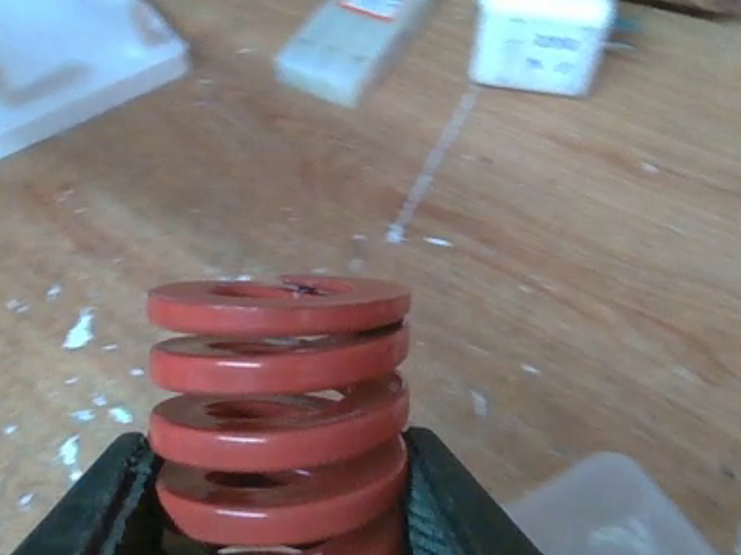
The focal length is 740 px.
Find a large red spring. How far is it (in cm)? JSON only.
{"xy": [283, 480], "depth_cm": 6.8}
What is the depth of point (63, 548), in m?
0.06
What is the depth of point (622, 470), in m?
0.19
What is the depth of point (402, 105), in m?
0.38
